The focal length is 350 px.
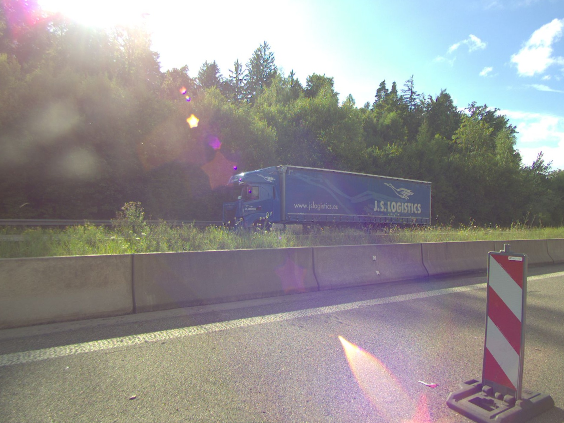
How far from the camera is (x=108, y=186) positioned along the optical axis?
23.0 m

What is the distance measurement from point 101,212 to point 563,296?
84.6 feet

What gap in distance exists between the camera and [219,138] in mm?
27968

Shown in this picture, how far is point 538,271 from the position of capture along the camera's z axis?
9.75 m

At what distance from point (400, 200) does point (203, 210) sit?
51.7 feet

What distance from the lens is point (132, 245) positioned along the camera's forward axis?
17.9 ft

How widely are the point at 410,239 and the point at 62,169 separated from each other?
22776mm

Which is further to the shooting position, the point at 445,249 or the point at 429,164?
the point at 429,164

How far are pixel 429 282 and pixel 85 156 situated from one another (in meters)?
22.3

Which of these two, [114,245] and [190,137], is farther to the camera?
[190,137]

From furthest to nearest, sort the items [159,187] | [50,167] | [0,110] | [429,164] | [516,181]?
[516,181], [429,164], [159,187], [50,167], [0,110]

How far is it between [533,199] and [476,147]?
24.5 metres

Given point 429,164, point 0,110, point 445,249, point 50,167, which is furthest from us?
point 429,164

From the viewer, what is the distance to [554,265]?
11.1m

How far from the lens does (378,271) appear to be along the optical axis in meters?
8.02

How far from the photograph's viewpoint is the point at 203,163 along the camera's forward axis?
2896 centimetres

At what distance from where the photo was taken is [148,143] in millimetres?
25432

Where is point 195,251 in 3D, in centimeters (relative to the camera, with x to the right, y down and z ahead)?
(-146, 65, 579)

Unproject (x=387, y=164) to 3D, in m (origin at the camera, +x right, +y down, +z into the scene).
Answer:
(13.15, -5.65, 44.06)

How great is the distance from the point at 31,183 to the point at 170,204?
29.9 ft

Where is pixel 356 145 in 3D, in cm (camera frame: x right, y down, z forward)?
(782, -676, 3722)

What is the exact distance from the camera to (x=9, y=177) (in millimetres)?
20376

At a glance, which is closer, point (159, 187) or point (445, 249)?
point (445, 249)
